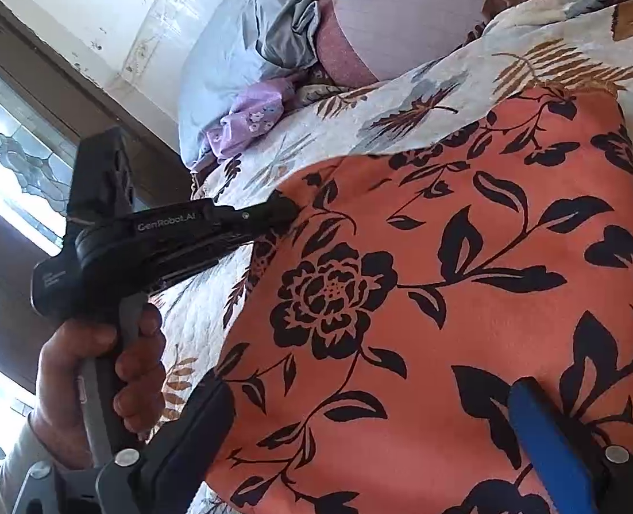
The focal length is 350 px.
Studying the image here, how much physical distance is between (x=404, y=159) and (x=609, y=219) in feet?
0.475

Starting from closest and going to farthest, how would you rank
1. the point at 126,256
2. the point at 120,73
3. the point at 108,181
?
1. the point at 126,256
2. the point at 108,181
3. the point at 120,73

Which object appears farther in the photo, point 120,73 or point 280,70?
point 120,73

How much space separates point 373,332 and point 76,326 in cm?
15.5

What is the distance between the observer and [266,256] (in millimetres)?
240

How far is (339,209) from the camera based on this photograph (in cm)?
22.4

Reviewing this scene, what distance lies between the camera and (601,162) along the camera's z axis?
11.2 cm

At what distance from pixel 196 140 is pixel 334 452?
0.885 metres

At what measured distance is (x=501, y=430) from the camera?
91 mm

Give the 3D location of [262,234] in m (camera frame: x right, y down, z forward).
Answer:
(-0.037, -0.016, 0.242)

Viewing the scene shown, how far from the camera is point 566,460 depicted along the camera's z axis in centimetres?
5.8

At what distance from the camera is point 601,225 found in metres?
0.101

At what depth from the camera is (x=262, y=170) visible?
24.43 inches

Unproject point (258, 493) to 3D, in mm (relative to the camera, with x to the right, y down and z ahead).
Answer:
(-31, 107, 136)

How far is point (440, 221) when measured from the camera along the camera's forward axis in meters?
0.161

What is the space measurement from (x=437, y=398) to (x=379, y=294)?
0.060 metres

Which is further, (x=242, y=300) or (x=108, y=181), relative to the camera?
(x=242, y=300)

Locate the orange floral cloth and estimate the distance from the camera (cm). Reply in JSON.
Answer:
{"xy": [419, 306], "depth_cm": 14.3}
